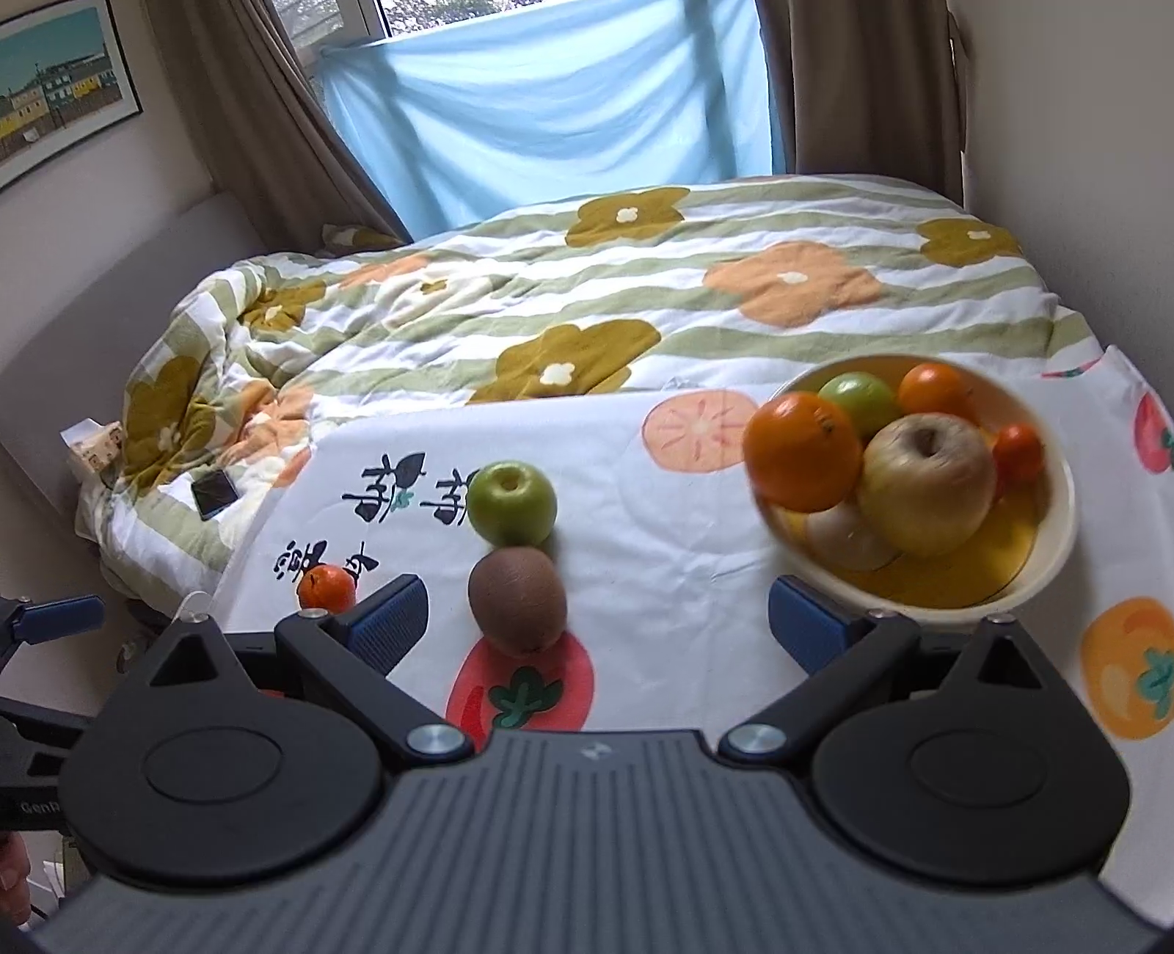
The orange at (800,445): which way does the brown kiwi at (515,588) have to move to get there, right or left?
=> Right.
Suppose the fingers open to 1.5 in. Is the brown kiwi at (515,588) too wide to slip between them? Reply YES or NO.
=> YES.
